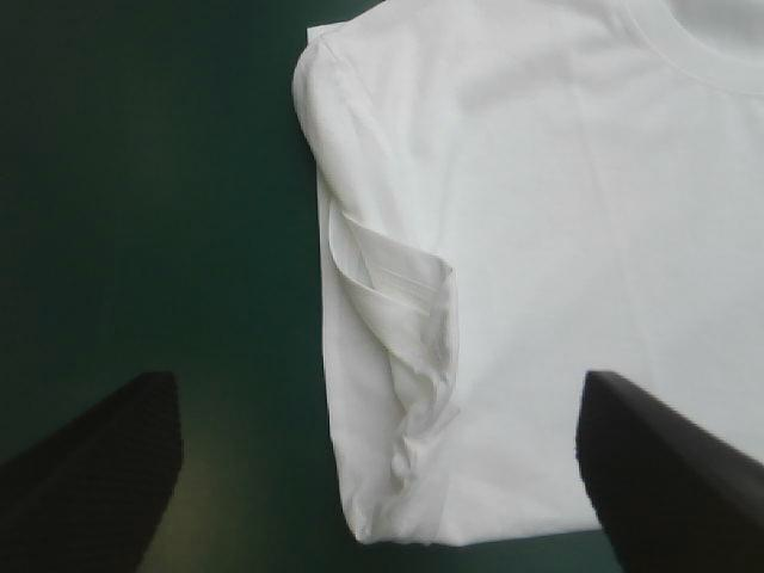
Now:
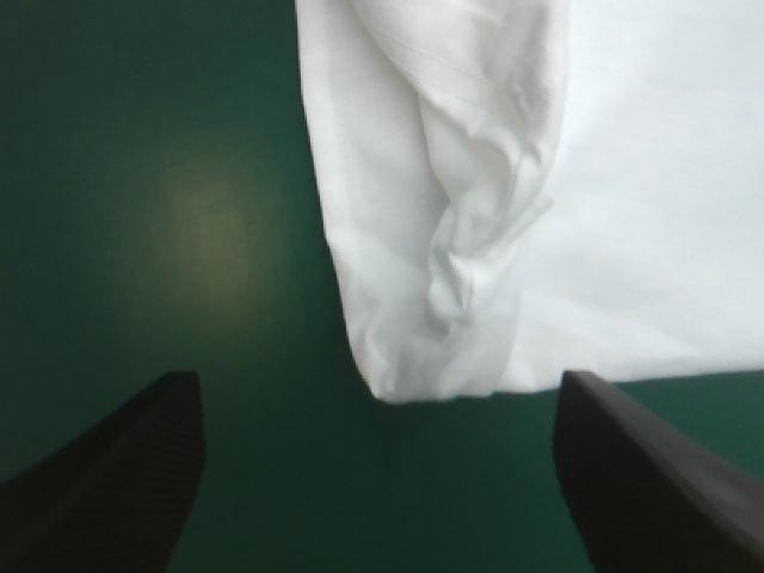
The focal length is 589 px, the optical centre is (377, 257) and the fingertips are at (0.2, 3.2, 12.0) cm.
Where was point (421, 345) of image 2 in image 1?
[387, 499]
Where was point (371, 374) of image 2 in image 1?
[356, 526]
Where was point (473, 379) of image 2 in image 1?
[420, 525]
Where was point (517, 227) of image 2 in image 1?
[440, 422]
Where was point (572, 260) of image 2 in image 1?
[478, 452]
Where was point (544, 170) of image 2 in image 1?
[450, 388]
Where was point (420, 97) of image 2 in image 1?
[389, 352]
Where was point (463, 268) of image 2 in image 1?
[411, 444]
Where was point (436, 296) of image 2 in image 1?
[395, 463]
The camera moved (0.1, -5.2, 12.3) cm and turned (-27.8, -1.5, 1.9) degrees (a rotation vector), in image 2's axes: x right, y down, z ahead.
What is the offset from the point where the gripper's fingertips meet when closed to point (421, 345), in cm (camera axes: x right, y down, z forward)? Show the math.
Match in image 1: (387, 499)
Lens distortion: small
With the camera's turn undone = (387, 499) rotated by (27.8, 1.5, -1.9) degrees = (404, 200)
Disparity in y = 200 - 345 = -145 px
Pixels from centre = 200 - 257 = -57 px
Depth = (focal length × move down - pixels from centre × move ahead) / disparity = (589 × (-5.2) - (-57) × 12.3) / (-145) = (-3062.8 - (-701.1)) / (-145) = -2361.7 / (-145) = 16.3 cm
Right of the camera = (x - centre x) × depth / focal length = (421 - 377) × 16.3 / 589 = 1.2 cm
Down from the camera = (y - centre y) × depth / focal length = (345 - 257) × 16.3 / 589 = 2.4 cm
From the fingertips = (right, down, depth) - fingertips = (1.2, 2.4, 16.3) - (0.2, 3.2, 12.0) = (1.0, -0.8, 4.3) cm
Between the fingers? no
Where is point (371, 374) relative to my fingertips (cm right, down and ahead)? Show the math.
Match in image 1: (356, 526)
Lens distortion: small
With the camera's turn undone = (356, 526) rotated by (27.8, 1.5, -1.9) degrees = (376, 224)
Disparity in y = 224 - 374 = -150 px
Pixels from centre = 224 - 257 = -33 px
Depth = (focal length × move down - pixels from centre × move ahead) / disparity = (589 × (-5.2) - (-33) × 12.3) / (-150) = (-3062.8 - (-405.9)) / (-150) = -2656.9 / (-150) = 17.7 cm
Right of the camera = (x - centre x) × depth / focal length = (371 - 377) × 17.7 / 589 = -0.2 cm
Down from the camera = (y - centre y) × depth / focal length = (374 - 257) × 17.7 / 589 = 3.5 cm
From the fingertips = (right, down, depth) - fingertips = (-0.2, 3.5, 17.7) - (0.2, 3.2, 12.0) = (-0.4, 0.3, 5.7) cm
Between the fingers? no
